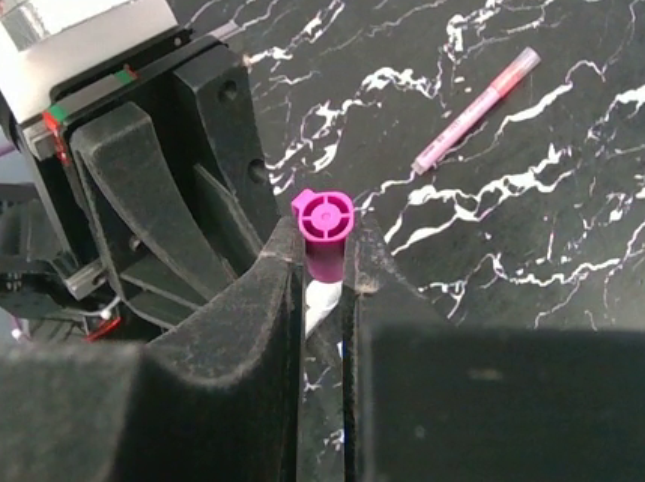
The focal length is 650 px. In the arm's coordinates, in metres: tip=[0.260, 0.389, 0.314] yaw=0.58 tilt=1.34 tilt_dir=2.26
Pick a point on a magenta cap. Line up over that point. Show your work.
Magenta cap: at (322, 209)
Going straight down, the gripper lands at: (549, 371)
Error right in the image ≈ 0.005 m (measured in the arm's xy plane; from this camera angle, the point appears left of the landing spot)
Error up in the image ≈ -0.001 m
Image right, in the arm's axes = (cos(yaw), sin(yaw)) = (cos(0.58), sin(0.58)) = (0.836, 0.548)
Image up, in the arm's axes = (-sin(yaw), cos(yaw)) = (-0.548, 0.836)
Move = error right × image right + error up × image up = 0.005 × (0.836, 0.548) + (-0.001) × (-0.548, 0.836) = (0.005, 0.002) m
Goal = tip + move = (0.260, 0.389) + (0.005, 0.002) = (0.265, 0.391) m
Distance to move = √(0.005² + 0.002²) = 0.005 m
Lined up to begin with (within 0.02 m)? 0.005 < 0.02, so yes
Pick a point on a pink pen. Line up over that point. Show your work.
Pink pen: at (529, 59)
Going straight down, the gripper lands at: (549, 371)
Error right in the image ≈ 0.015 m (measured in the arm's xy plane; from this camera angle, the point appears left of the landing spot)
Error up in the image ≈ 0.210 m
Image right, in the arm's axes = (cos(yaw), sin(yaw)) = (cos(0.58), sin(0.58)) = (0.836, 0.548)
Image up, in the arm's axes = (-sin(yaw), cos(yaw)) = (-0.548, 0.836)
Move = error right × image right + error up × image up = 0.015 × (0.836, 0.548) + 0.210 × (-0.548, 0.836) = (-0.103, 0.184) m
Goal = tip + move = (0.260, 0.389) + (-0.103, 0.184) = (0.157, 0.573) m
Distance to move = √((-0.103)² + 0.184²) = 0.211 m
Lined up to begin with (within 0.02 m)? 0.211 ≥ 0.02, so no
